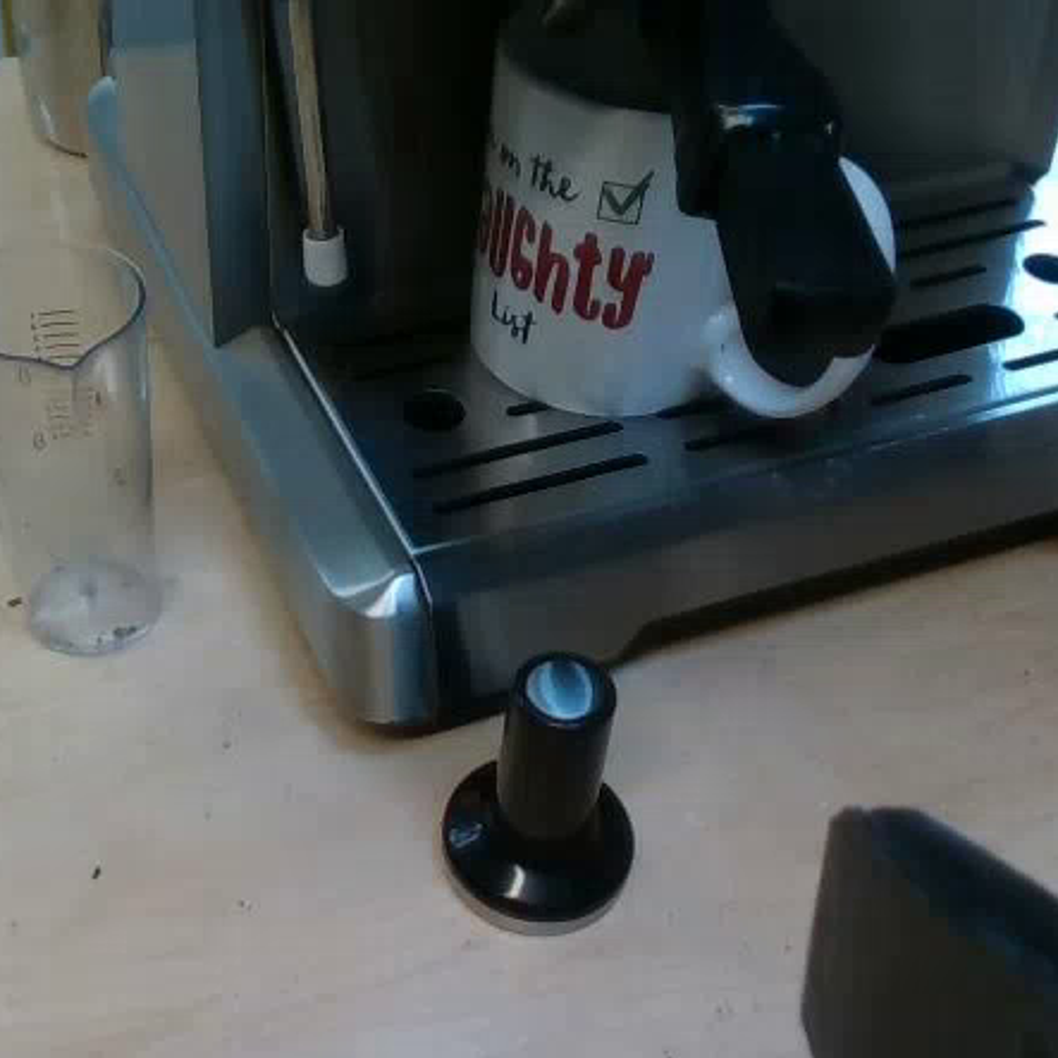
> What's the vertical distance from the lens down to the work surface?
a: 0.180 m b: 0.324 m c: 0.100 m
b: 0.324 m
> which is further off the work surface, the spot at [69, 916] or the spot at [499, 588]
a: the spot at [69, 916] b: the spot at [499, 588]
b: the spot at [499, 588]
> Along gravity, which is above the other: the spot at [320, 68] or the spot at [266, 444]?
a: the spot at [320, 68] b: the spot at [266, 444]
a: the spot at [320, 68]
